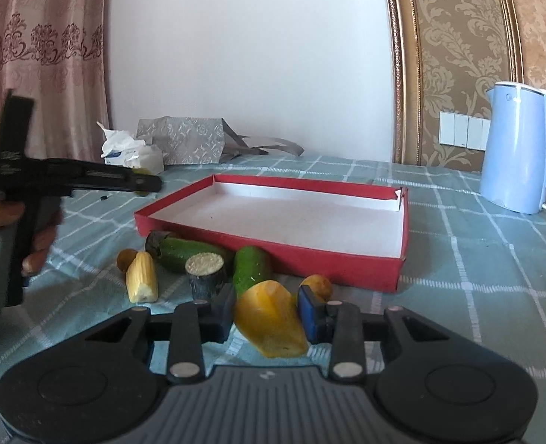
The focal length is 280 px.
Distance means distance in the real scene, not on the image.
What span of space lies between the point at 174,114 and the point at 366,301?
1.05 meters

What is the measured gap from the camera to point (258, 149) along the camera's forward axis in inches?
30.41

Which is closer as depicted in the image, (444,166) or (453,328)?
(453,328)

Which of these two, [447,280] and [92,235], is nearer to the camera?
[447,280]

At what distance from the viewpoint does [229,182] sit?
0.47 metres

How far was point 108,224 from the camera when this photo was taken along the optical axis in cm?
39.1

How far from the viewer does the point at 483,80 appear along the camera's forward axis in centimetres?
51.5

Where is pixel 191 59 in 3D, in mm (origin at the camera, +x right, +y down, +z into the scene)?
(-307, -619, 894)

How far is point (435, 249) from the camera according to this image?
28.1cm

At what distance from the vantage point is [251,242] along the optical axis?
251 mm

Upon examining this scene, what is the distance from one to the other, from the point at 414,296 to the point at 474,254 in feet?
0.40

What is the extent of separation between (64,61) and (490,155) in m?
1.51

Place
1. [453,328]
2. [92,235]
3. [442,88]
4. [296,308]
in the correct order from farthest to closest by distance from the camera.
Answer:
1. [442,88]
2. [92,235]
3. [453,328]
4. [296,308]

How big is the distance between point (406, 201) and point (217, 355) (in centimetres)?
27.3

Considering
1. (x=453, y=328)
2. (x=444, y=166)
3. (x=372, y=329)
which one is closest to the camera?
(x=372, y=329)

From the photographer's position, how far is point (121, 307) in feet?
0.71

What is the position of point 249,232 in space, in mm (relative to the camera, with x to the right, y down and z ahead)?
(-29, 13, 337)

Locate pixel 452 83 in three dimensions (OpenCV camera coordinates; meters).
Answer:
(0.481, -0.369, 0.561)

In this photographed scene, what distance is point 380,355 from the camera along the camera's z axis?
0.535ft

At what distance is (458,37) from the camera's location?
49.2 centimetres

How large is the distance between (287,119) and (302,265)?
2.402 ft

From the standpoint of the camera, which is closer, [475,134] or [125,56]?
[475,134]

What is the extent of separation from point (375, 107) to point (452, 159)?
0.28m
